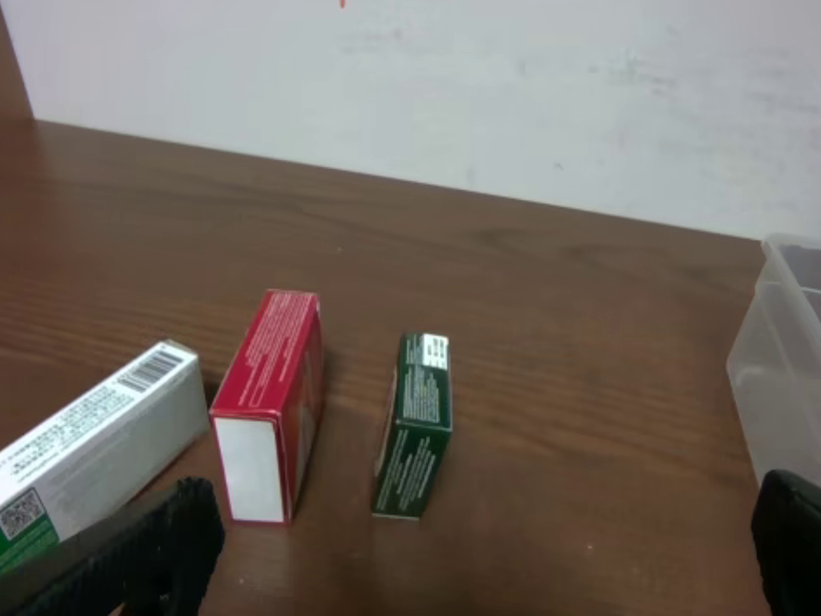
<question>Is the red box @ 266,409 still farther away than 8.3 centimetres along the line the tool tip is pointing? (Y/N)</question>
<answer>Y</answer>
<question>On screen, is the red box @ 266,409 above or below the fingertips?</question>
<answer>above</answer>
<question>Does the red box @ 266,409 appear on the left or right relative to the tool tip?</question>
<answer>left</answer>
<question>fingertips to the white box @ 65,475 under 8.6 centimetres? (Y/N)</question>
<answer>N</answer>
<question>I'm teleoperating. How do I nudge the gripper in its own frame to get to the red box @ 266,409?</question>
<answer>left by 8.1 centimetres / down by 6.3 centimetres / forward by 11.1 centimetres</answer>
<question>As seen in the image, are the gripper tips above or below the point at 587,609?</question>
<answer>above</answer>
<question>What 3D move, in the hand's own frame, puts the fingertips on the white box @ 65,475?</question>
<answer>left by 16.0 centimetres / down by 8.4 centimetres / forward by 9.6 centimetres</answer>
